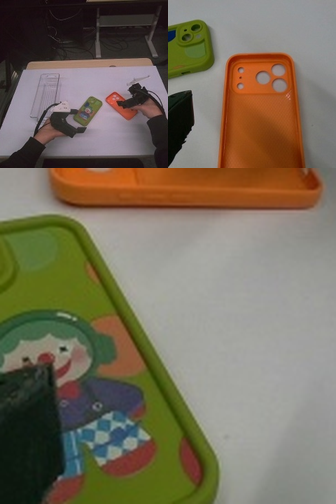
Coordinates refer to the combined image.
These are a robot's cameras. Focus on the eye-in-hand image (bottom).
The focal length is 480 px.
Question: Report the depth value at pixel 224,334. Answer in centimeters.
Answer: Depth: 20.9 cm.

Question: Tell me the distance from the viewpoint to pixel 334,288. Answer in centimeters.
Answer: The camera is 23.5 cm from pixel 334,288.

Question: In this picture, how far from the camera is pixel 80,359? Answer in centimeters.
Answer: That's 18.1 cm.

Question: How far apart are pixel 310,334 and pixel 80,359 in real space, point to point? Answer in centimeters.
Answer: Close to 10.1 cm.

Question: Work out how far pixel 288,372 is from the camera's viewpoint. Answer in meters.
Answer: It's roughly 0.198 m from the lens.

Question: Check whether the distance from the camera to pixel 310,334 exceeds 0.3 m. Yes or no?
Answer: No

